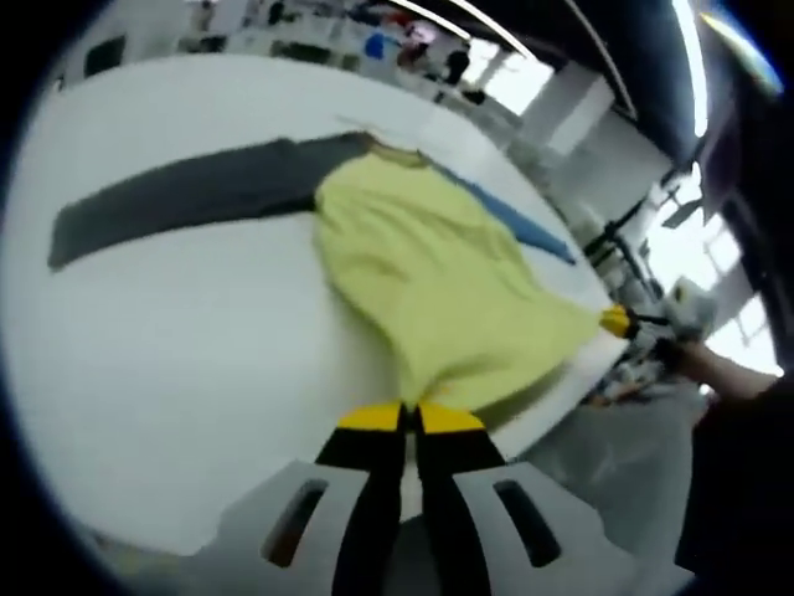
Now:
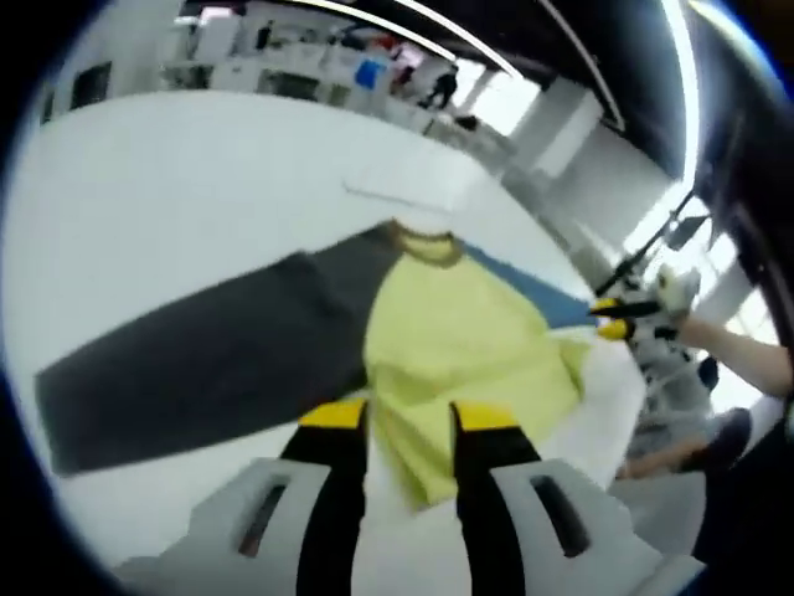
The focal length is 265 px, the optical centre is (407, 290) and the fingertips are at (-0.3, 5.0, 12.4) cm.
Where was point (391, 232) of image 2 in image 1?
[361, 139]
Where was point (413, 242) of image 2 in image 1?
[382, 149]
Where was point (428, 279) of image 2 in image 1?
[390, 172]
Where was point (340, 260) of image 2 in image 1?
[317, 148]
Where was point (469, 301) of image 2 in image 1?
[431, 196]
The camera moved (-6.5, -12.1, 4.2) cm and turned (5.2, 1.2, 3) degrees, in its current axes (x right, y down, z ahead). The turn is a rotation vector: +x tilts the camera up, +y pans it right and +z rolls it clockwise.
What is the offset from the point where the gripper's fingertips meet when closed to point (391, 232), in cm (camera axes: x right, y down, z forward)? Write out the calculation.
Match in image 1: (361, 139)
Lens distortion: too large to triangulate
Depth ≈ 33.2 cm
Right of the camera = (x - centre x) * depth / focal length = (391 - 407) * 33.2 / 265 = -2.0 cm
Down from the camera = (y - centre y) * depth / focal length = (232 - 290) * 33.2 / 265 = -7.3 cm
From the fingertips = (right, down, depth) - fingertips = (-2.0, -7.3, 33.2) - (-0.3, 5.0, 12.4) = (-1.7, -12.3, 20.8) cm
Between the fingers? no
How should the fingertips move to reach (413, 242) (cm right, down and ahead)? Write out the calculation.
Match in image 1: (382, 149)
Lens distortion: too large to triangulate
Depth ≈ 35.7 cm
Right of the camera = (x - centre x) * depth / focal length = (413 - 407) * 35.7 / 265 = 0.8 cm
Down from the camera = (y - centre y) * depth / focal length = (242 - 290) * 35.7 / 265 = -6.5 cm
From the fingertips = (right, down, depth) - fingertips = (0.8, -6.5, 35.7) - (-0.3, 5.0, 12.4) = (1.1, -11.5, 23.3) cm
Between the fingers? no
